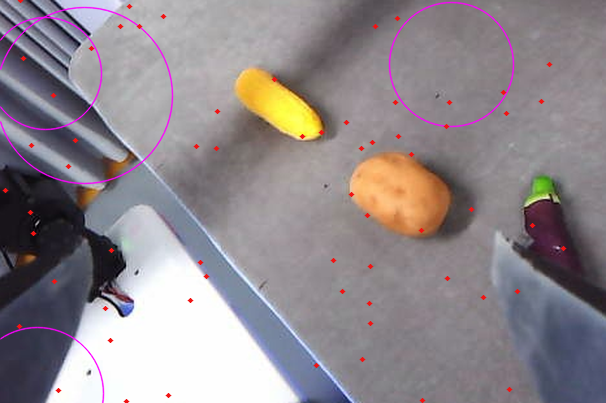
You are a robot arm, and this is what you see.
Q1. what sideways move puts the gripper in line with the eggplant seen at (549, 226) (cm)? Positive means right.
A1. 18.5

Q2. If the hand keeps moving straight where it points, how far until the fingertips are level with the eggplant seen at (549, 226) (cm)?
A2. 26.6

